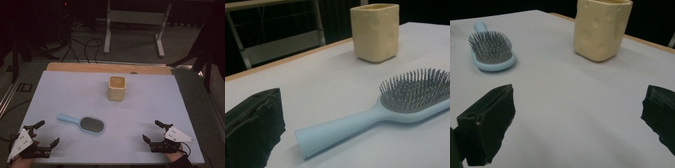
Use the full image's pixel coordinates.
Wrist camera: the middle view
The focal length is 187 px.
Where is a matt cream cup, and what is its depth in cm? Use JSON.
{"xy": [374, 32], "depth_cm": 37.0}
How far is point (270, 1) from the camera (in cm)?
107.6
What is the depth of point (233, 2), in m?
1.006
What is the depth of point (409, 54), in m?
0.441
